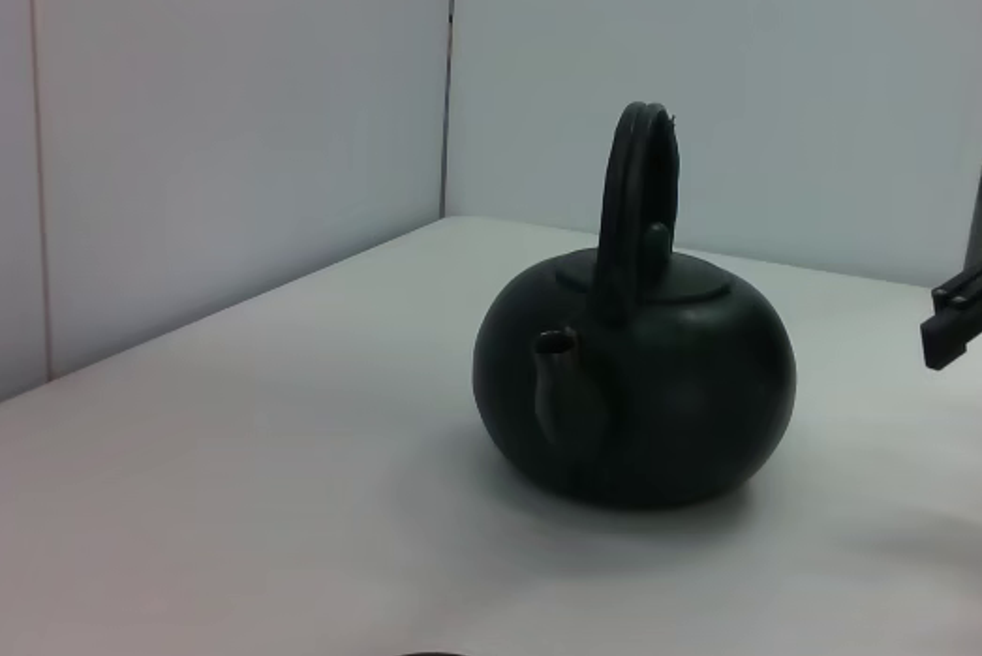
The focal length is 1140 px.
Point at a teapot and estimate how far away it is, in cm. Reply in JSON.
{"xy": [641, 374], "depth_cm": 42.1}
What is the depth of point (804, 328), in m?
0.712
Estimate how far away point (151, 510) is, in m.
0.443
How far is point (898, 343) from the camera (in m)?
0.693
